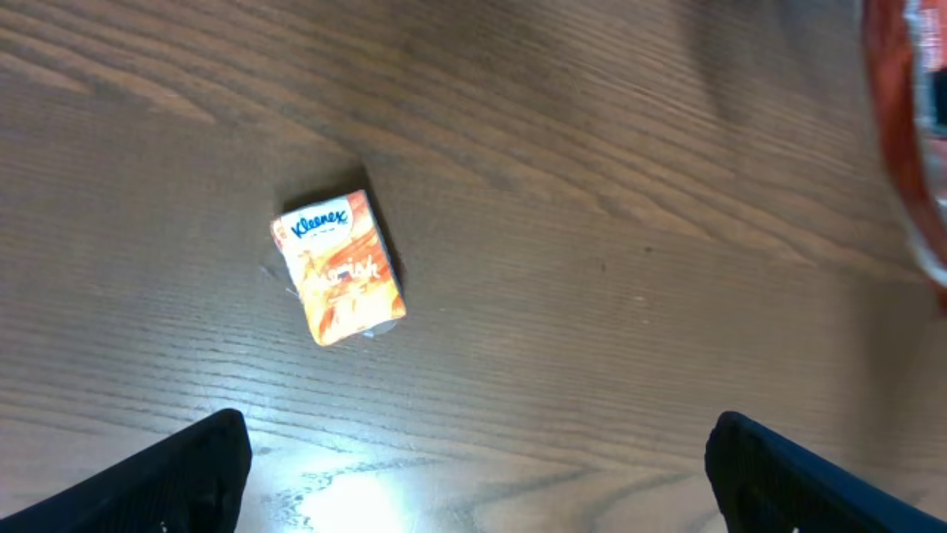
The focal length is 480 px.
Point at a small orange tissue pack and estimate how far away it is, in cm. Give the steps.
Position in the image: (327, 236)
Opposite edges: (316, 205), (362, 332)
Span in pixels = sqrt((362 - 316)^2 + (332 - 205)^2) = 135 px
Real span ≈ 7.2 cm
Depth = focal length * real span / span in pixels = 480 * 7.2 / 135 = 25.6 cm
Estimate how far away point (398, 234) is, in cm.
29.8
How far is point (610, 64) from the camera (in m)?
0.328
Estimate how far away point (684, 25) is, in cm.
34.1
